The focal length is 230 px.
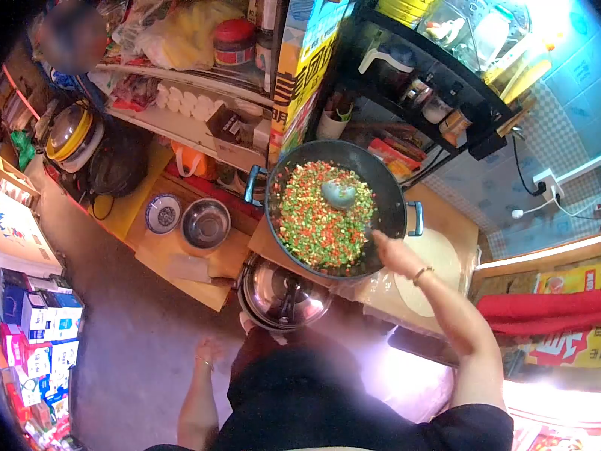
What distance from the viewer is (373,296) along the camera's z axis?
0.71 m

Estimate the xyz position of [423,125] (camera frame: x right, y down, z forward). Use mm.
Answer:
(325, -276, 519)

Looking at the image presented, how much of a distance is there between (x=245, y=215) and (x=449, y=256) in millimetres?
858

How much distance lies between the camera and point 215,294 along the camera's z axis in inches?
31.94

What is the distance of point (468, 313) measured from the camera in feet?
0.93

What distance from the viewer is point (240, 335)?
4.072 ft

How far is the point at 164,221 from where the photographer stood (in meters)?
0.85

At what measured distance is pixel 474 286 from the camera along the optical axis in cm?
96.9

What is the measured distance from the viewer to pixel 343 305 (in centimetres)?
125.1

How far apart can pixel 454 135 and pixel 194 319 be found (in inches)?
57.52

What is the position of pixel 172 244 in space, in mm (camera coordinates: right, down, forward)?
(-527, 72, 847)

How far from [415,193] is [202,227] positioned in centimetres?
87.9

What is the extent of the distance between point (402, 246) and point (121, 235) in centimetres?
108.5

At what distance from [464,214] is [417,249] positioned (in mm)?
337

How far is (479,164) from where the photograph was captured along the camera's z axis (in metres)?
0.66

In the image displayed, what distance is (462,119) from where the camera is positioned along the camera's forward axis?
1.409 feet

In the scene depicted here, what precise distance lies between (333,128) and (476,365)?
744 mm

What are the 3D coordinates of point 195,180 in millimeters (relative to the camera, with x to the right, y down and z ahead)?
(-468, -200, 940)
